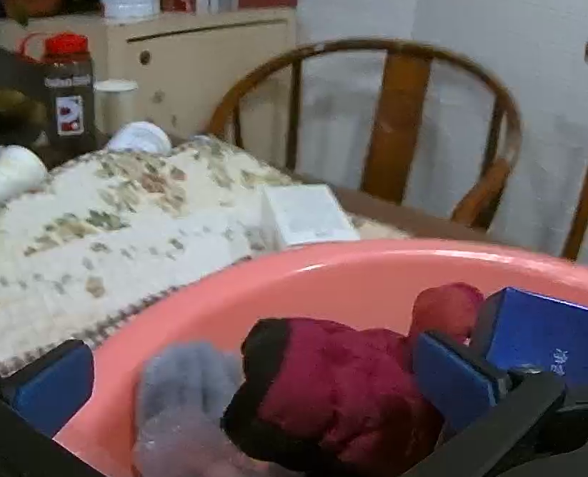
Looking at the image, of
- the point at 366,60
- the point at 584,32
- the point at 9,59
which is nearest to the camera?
the point at 9,59

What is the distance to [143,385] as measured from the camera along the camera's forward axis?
0.654 ft

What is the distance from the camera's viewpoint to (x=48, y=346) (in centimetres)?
30.8

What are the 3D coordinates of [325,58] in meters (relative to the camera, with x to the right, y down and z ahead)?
(0.089, -0.480, 1.378)

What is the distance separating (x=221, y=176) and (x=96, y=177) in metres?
0.141

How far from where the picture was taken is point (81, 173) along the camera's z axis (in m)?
0.455

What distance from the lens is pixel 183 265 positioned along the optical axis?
0.422 metres

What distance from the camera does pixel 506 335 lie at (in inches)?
5.25

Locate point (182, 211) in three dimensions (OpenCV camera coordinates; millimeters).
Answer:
(-103, -25, 488)

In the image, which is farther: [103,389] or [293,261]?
[293,261]

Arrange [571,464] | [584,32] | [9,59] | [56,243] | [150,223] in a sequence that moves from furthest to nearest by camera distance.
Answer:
[584,32], [9,59], [150,223], [56,243], [571,464]

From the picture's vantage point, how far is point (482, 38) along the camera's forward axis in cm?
118.6

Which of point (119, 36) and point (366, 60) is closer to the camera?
point (119, 36)

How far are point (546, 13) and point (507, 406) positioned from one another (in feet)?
4.144

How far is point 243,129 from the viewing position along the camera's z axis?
121.3 centimetres

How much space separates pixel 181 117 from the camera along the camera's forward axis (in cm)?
106.1

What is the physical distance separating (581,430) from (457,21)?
1309mm

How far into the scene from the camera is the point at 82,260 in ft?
1.245

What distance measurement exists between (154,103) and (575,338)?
965 mm

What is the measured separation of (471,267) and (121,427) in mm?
218

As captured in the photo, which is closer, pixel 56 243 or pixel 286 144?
pixel 56 243

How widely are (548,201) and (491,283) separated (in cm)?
107.6

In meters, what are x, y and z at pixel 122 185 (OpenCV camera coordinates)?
(-0.156, -0.048, 0.470)
